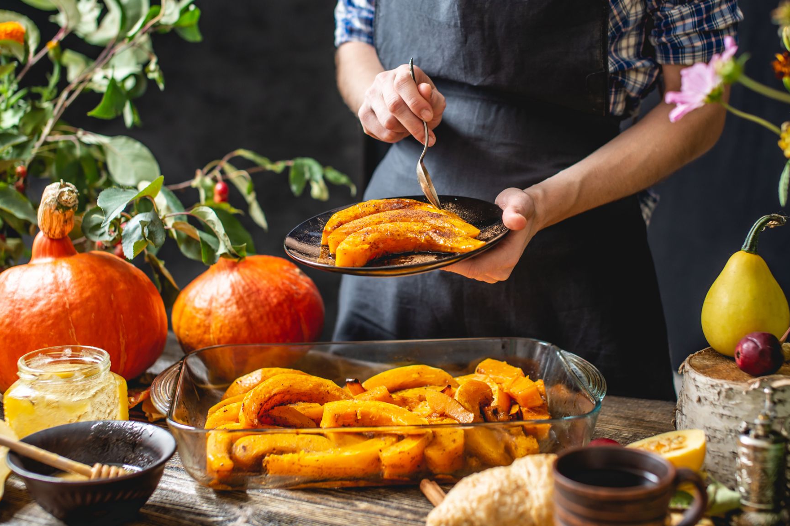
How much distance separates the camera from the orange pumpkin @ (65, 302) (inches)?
43 inches

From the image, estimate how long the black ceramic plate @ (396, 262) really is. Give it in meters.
0.21 meters

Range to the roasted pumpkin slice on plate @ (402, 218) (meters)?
1.11 meters

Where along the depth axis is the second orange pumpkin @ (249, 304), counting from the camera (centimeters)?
119 centimeters

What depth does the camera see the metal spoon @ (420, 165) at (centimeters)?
114 centimeters

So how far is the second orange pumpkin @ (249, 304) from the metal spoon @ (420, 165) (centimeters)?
24 centimeters

